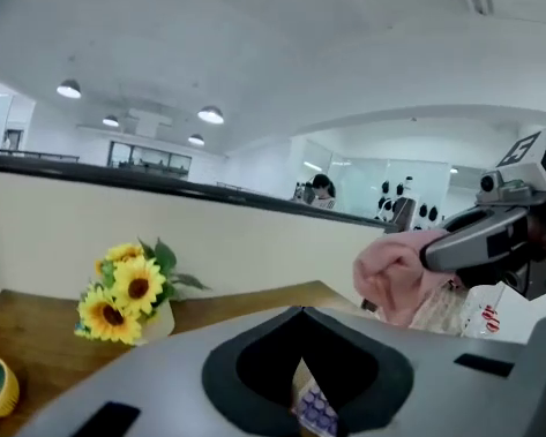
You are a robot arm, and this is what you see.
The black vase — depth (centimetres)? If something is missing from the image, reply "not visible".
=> not visible
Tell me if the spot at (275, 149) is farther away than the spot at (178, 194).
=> yes
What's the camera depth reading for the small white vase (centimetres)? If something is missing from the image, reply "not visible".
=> ~26.9 cm
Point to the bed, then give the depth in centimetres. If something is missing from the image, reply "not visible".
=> not visible
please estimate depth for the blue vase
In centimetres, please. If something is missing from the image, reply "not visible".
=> not visible
